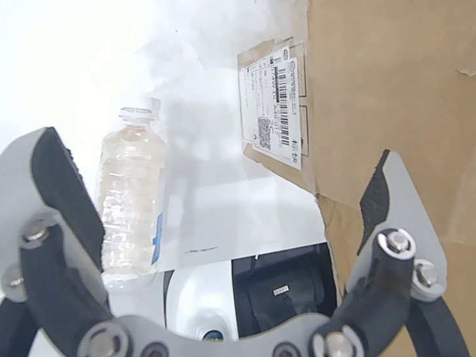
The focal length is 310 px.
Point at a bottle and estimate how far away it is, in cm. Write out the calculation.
Pixel: (133, 157)
Edges: (98, 192), (162, 197)
Apparent size = sqrt((162 - 98)^2 + (197 - 192)^2) = 64 px
Real size: about 6.1 cm
Distance = focal length * real size / apparent size = 310 * 6.1 / 64 = 29.5 cm
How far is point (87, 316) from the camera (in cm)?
6.6
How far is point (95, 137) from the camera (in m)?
0.31
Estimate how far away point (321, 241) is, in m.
0.39
